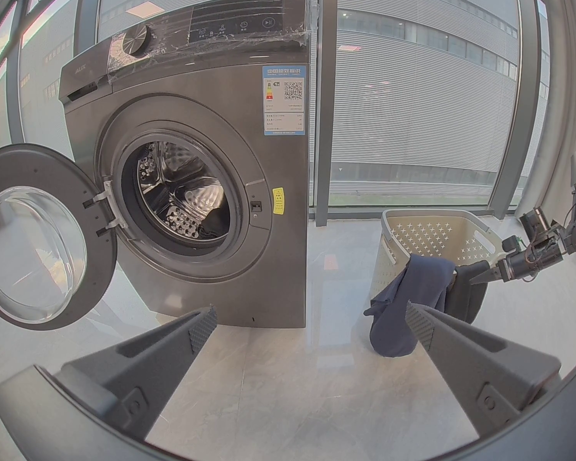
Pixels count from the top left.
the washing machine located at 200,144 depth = 32.6 cm
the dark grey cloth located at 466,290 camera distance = 39.6 cm
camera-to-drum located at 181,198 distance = 74.1 cm
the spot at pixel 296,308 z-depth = 57.0 cm
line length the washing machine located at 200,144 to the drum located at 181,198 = 49.2 cm
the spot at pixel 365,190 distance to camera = 120.1 cm
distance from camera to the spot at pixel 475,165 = 104.2 cm
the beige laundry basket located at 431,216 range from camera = 58.6 cm
